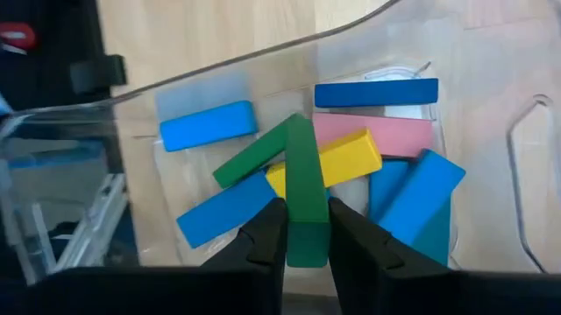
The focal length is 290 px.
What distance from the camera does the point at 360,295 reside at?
7.1 cm

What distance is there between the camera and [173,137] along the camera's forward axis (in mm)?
223

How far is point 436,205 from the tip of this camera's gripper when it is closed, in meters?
0.099

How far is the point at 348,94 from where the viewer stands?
0.176 meters

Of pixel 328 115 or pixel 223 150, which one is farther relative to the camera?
pixel 223 150

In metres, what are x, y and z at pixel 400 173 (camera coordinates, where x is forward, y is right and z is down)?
(0.178, 0.073, 0.009)

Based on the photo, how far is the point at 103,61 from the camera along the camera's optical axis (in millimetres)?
244

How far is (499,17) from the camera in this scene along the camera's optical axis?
17.2cm

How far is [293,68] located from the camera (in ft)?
0.685

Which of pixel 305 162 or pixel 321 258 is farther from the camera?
pixel 305 162

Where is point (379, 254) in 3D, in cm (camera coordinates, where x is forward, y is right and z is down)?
(6.5, 2.2, 2.2)

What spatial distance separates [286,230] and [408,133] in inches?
4.96

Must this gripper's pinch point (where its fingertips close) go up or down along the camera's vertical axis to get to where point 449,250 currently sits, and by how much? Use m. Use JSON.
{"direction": "down", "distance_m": 0.046}

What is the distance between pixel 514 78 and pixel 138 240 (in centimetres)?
32.5

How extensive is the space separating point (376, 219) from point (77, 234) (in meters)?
0.229

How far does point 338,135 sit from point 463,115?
82mm

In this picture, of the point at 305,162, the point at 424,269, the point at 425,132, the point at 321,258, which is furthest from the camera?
the point at 425,132

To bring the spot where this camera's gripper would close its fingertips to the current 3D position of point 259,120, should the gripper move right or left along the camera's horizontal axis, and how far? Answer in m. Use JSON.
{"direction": "left", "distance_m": 0.029}

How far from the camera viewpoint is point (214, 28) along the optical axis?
22.0 centimetres

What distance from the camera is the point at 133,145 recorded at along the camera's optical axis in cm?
25.6

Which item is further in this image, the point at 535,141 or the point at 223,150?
the point at 223,150

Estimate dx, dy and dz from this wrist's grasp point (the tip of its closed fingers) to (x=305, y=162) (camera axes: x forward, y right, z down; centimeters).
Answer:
(1.1, -0.1, -1.7)

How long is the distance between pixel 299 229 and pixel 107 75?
24.0 cm

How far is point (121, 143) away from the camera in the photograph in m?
0.259

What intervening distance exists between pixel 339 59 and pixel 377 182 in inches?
3.49

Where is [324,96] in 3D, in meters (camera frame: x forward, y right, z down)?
(0.180, 0.026, -0.039)

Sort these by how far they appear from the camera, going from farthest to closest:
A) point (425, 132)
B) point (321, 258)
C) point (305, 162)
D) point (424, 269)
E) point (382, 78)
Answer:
point (382, 78), point (425, 132), point (305, 162), point (321, 258), point (424, 269)
